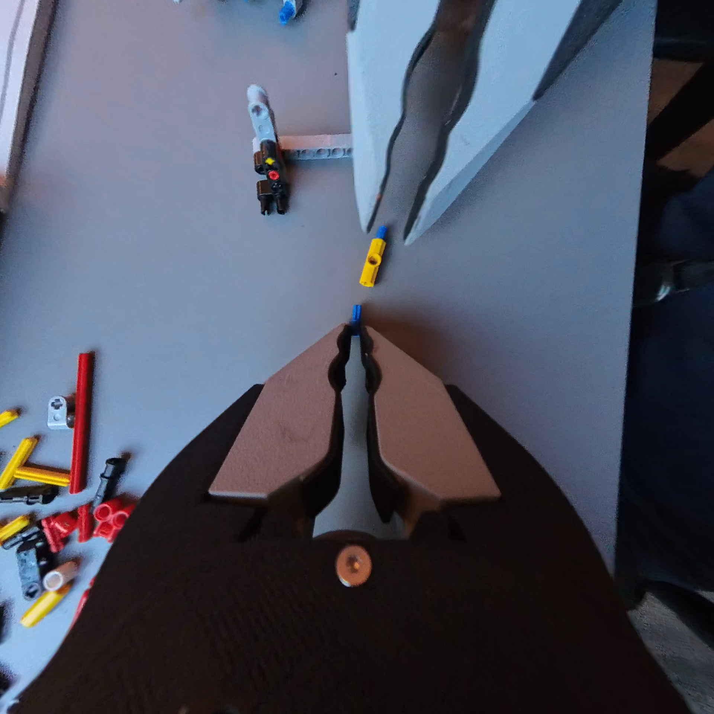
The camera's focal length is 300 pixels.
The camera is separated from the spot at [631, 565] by 0.266 m.
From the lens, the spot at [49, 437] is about 0.140 m away.
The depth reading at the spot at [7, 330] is 0.143 m.
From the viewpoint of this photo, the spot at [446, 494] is 0.065 m away.
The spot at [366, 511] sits 0.146 m from the camera.
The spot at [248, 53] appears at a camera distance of 0.167 m.
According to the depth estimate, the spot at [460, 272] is 0.163 m from the camera.
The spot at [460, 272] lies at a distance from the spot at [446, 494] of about 0.129 m.
